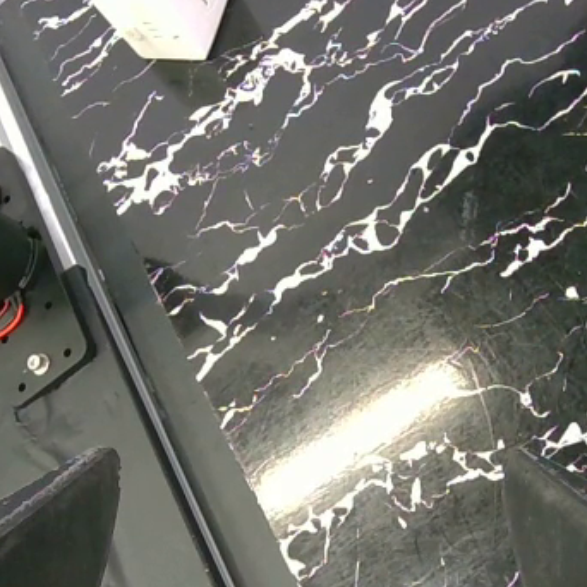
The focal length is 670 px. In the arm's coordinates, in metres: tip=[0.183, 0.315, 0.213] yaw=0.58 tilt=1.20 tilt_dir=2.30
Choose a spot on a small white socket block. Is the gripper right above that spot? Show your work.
Small white socket block: pixel (165, 2)
Where the gripper would land: (458, 532)
Error right in the image ~ -0.145 m
Error up in the image ~ 0.317 m
Image right, in the arm's axes = (cos(yaw), sin(yaw)) = (cos(0.58), sin(0.58)) = (0.836, 0.548)
Image up, in the arm's axes = (-sin(yaw), cos(yaw)) = (-0.548, 0.836)
Move = error right * image right + error up * image up = -0.145 * (0.836, 0.548) + 0.317 * (-0.548, 0.836) = (-0.295, 0.186) m
Target = tip + move = (0.183, 0.315) + (-0.295, 0.186) = (-0.112, 0.501) m
Length of the move = sqrt((-0.295)**2 + 0.186**2) = 0.349 m
Lined up (within 0.02 m)? 0.349 >= 0.02, so no
